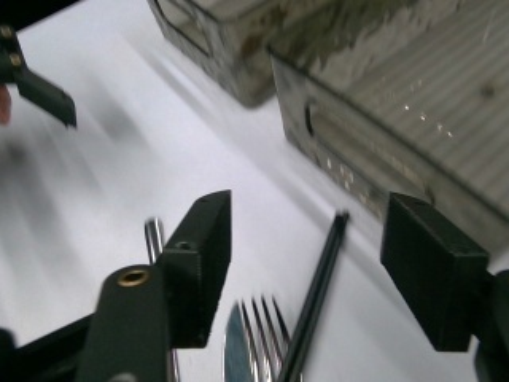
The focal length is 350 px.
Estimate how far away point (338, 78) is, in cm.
25.2
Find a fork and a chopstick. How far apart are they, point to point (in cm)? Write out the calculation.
Fork: at (268, 339), depth ≈ 18.3 cm
Chopstick: at (299, 343), depth ≈ 17.6 cm
Difference in the image plane ≈ 1.6 cm
Depth difference = 18.3 − 17.6 = 0.7 cm
Total distance = √(difference in the image plane² + depth difference²) = √(1.6² + 0.7²) = 1.7 cm
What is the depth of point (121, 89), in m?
0.311
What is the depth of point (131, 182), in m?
0.254
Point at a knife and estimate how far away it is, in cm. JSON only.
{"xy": [237, 354], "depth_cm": 18.1}
